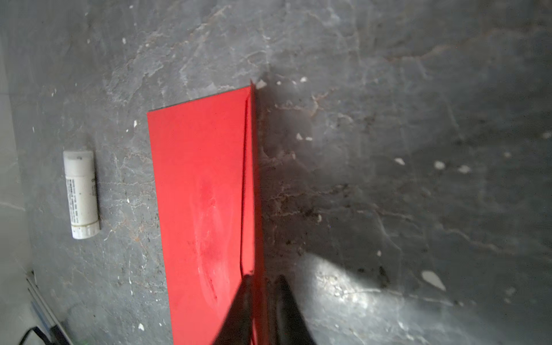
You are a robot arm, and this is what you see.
### Suppose the robot picks up the white glue stick at pixel (81, 194), then the red envelope at pixel (203, 209). Which way does its hand move between the picks, left or right?
(1) left (2) right
(2)

### Suppose a cable pulls the red envelope at pixel (203, 209) and the white glue stick at pixel (81, 194) toward the lens at the same speed. Does the white glue stick at pixel (81, 194) arrive first?
(1) yes (2) no
(2)

### Stretching a string straight from the camera to each, which of the white glue stick at pixel (81, 194) or the red envelope at pixel (203, 209) needs less string?
(1) the red envelope (2) the white glue stick
(1)

### Which word wrongly describes where the red envelope at pixel (203, 209) is relative to the white glue stick at pixel (81, 194), right or left?
(1) right (2) left
(2)

